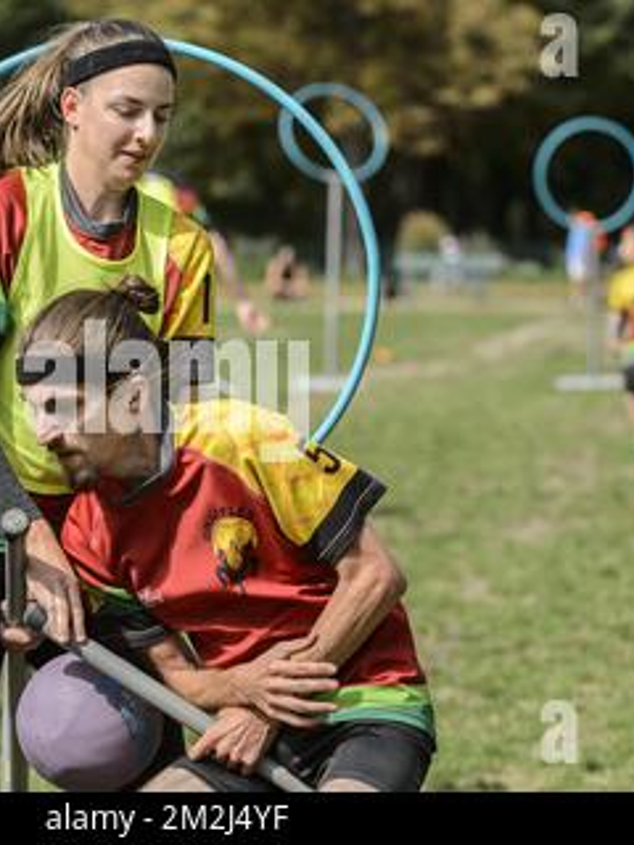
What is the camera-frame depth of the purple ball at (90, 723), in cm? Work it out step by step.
Opposite edges: (24, 687), (148, 770)
True size across the line of sight ≈ 31.0 cm
Size in pixels = √((148 - 24)² + (770 - 687)²) = 149 px
Focal length ≈ 1860 px
Distance from the camera = focal length · true size / size in pixels = 1860 · 31.0 / 149 = 387.0 cm
